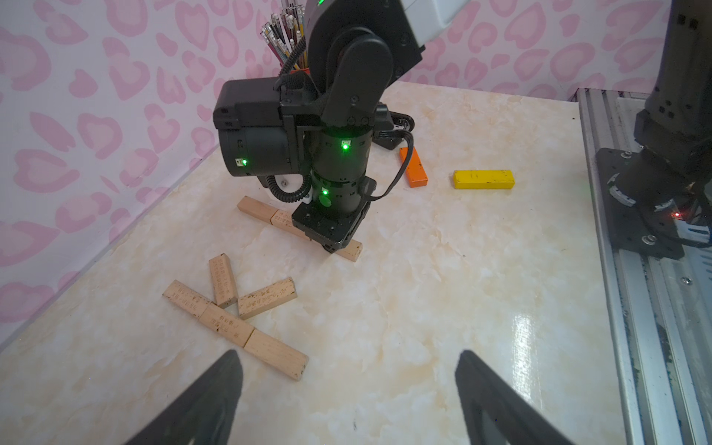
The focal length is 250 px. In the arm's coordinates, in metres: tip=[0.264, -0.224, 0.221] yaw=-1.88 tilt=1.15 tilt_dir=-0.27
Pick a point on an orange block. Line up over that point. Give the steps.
Orange block: at (416, 175)
Spot straight below the gripper: (369, 409)
Offset right in the picture ≈ 0.100 m
Offset up in the picture ≈ 0.305 m
Picture right, in the arm's axes = (cos(yaw), sin(yaw)) = (cos(-1.88), sin(-1.88)) = (-0.304, -0.953)
Picture up, in the arm's axes = (-sin(yaw), cos(yaw)) = (0.953, -0.304)
Move = offset right × picture right + offset up × picture up = 0.100 × (-0.304, -0.953) + 0.305 × (0.953, -0.304) = (0.260, -0.188) m
Target = tip + move = (0.264, -0.224) + (0.260, -0.188) = (0.524, -0.412) m
Length of the move = √(0.260² + (-0.188)²) = 0.321 m
Lined up to begin with (within 0.02 m)? 0.321 ≥ 0.02, so no
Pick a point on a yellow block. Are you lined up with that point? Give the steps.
Yellow block: at (468, 178)
Spot straight below the gripper: (369, 409)
Offset right in the picture ≈ 0.180 m
Offset up in the picture ≈ 0.286 m
Picture right, in the arm's axes = (cos(yaw), sin(yaw)) = (cos(-1.88), sin(-1.88)) = (-0.304, -0.953)
Picture up, in the arm's axes = (-sin(yaw), cos(yaw)) = (0.953, -0.304)
Move = offset right × picture right + offset up × picture up = 0.180 × (-0.304, -0.953) + 0.286 × (0.953, -0.304) = (0.218, -0.258) m
Target = tip + move = (0.264, -0.224) + (0.218, -0.258) = (0.482, -0.482) m
Length of the move = √(0.218² + (-0.258)²) = 0.338 m
Lined up (within 0.02 m)? 0.338 ≥ 0.02, so no
